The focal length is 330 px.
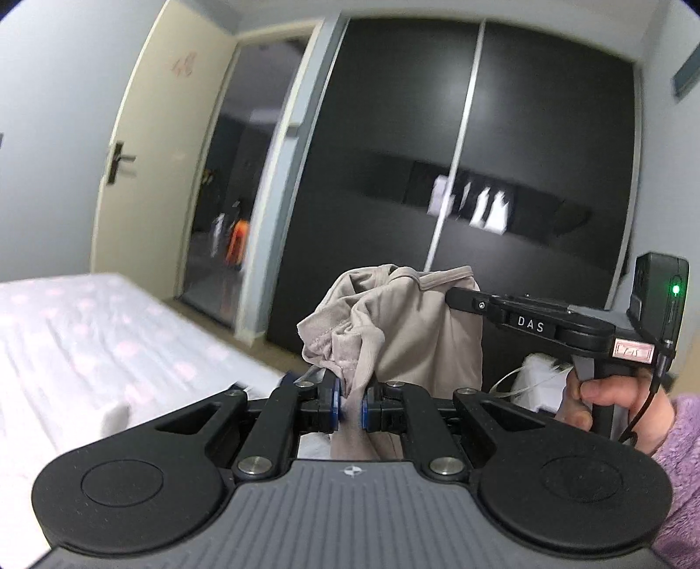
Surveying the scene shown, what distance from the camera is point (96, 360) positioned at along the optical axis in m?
0.594

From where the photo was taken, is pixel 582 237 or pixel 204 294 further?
pixel 204 294

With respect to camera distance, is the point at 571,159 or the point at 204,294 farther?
the point at 204,294

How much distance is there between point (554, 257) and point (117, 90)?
252.3 centimetres

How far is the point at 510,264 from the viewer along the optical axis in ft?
4.699

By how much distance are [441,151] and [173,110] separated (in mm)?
1674

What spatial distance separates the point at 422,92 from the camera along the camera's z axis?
1477 mm

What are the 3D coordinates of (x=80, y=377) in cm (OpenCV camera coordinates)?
(-60.4, 19.0, 51.4)

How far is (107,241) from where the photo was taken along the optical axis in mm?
1543

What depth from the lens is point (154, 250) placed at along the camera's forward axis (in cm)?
192.3

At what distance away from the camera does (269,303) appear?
1995 millimetres

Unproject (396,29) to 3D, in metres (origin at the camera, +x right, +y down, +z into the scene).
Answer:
(0.260, -1.549, 1.456)

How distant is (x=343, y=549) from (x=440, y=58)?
1.953m

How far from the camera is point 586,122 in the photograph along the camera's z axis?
1.159m

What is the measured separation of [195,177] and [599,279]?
2.585 meters

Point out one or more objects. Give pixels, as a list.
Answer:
- tan shirt [411, 333]

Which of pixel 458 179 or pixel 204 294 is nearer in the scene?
pixel 458 179

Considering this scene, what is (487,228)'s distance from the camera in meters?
1.458
